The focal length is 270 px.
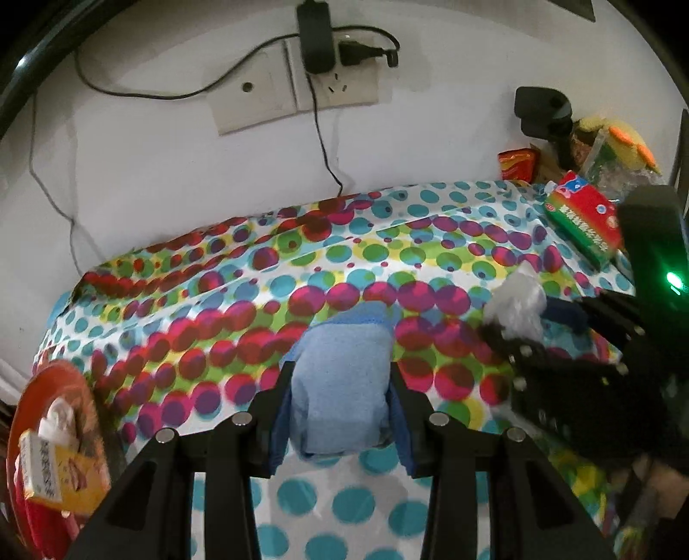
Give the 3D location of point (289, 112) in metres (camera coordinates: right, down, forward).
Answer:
(-0.050, -0.185, 0.216)

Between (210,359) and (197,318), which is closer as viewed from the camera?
(210,359)

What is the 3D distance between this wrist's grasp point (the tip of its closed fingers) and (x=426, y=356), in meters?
0.07

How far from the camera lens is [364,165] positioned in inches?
11.16

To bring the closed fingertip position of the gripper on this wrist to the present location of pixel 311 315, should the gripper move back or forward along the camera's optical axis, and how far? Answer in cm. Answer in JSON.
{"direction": "forward", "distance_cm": 7.5}

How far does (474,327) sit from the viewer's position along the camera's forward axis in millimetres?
179

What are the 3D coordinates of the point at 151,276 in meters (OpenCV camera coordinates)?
(-0.235, -0.026, 0.270)

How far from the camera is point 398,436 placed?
0.255 ft

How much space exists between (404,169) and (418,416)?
30.0 cm

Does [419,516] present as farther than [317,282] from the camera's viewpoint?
No

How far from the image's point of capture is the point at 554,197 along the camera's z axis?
22.5 cm

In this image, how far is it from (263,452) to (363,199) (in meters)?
0.28

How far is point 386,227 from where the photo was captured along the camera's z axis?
0.864ft

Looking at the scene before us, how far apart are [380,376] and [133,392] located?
224mm

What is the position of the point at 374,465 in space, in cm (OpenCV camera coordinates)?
(2.0, 9.9, 13.1)

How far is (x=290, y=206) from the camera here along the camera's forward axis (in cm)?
30.5

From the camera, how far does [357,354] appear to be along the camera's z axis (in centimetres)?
9.7

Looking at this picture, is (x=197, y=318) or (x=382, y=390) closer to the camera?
(x=382, y=390)

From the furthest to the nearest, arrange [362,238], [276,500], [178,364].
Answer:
[362,238] > [178,364] > [276,500]

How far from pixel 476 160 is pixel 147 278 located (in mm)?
462

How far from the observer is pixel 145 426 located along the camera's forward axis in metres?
0.15

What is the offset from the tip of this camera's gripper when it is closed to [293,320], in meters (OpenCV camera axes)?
(-0.036, -0.016, 0.075)

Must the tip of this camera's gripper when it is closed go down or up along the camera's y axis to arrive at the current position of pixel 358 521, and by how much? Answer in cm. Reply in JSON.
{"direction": "down", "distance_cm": 9.2}

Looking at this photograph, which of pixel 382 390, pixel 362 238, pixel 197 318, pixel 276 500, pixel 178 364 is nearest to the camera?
pixel 382 390

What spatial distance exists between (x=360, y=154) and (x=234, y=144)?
0.14 meters

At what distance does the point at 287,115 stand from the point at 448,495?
30.0 cm

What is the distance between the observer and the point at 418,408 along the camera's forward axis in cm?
7.9
